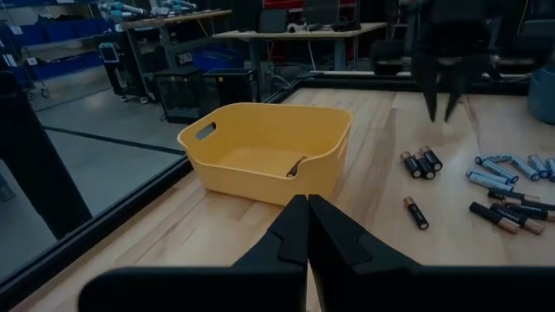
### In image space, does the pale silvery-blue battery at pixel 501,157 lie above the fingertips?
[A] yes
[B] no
A

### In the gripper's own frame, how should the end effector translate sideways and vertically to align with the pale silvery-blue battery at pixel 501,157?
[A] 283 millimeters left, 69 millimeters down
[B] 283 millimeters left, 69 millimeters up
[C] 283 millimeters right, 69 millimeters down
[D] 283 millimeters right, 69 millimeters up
C

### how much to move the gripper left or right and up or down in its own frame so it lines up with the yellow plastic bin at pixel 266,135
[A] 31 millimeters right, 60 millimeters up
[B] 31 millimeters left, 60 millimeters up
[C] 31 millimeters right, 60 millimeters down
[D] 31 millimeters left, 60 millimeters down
D

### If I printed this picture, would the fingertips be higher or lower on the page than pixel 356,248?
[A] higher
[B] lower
A

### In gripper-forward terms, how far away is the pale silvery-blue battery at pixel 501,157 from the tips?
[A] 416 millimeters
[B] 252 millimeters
B

